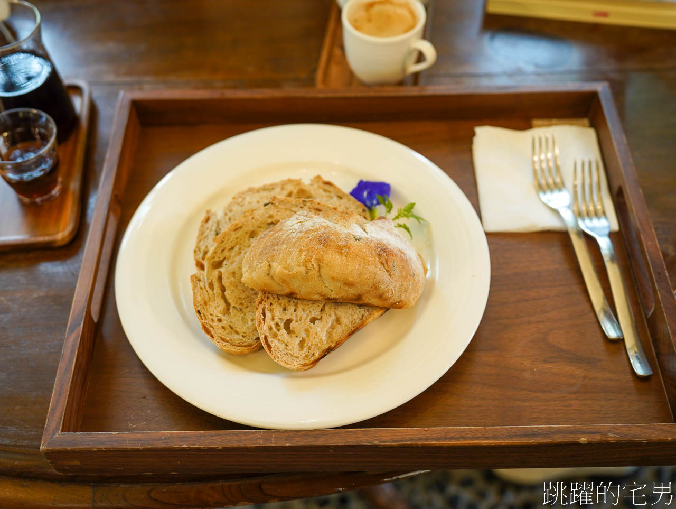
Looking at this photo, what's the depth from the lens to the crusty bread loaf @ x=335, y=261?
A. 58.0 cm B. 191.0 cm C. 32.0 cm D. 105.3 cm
A
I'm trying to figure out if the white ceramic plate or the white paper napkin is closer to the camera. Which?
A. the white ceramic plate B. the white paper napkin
A
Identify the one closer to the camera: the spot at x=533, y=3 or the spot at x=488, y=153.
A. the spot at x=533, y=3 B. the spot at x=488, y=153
B
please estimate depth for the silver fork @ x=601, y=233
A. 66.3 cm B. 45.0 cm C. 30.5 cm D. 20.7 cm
A
